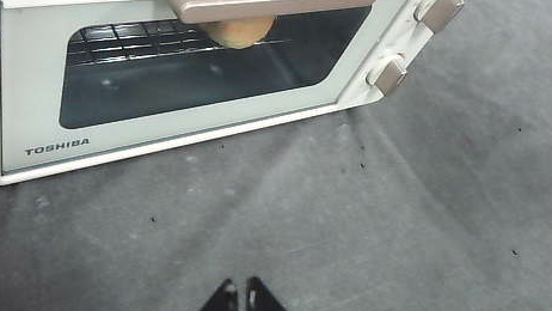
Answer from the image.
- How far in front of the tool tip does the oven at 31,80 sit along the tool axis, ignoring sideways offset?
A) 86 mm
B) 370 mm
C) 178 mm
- C) 178 mm
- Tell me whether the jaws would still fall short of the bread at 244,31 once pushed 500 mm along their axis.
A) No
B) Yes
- A) No
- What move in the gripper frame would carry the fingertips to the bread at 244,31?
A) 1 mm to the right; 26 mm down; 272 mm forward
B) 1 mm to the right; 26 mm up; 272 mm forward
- B) 1 mm to the right; 26 mm up; 272 mm forward
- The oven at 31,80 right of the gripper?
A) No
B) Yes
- A) No
